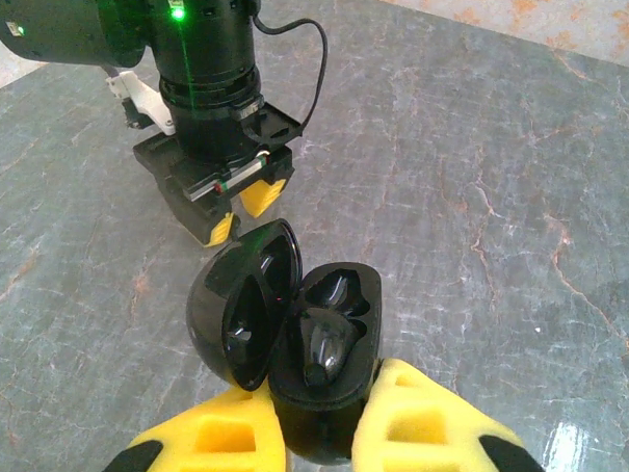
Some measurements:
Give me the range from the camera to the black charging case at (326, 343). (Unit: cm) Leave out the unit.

7.4

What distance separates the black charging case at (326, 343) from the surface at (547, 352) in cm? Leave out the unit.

28.1

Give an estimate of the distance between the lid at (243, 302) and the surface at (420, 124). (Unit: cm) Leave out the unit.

41.3

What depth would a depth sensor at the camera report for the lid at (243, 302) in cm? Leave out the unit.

7.9

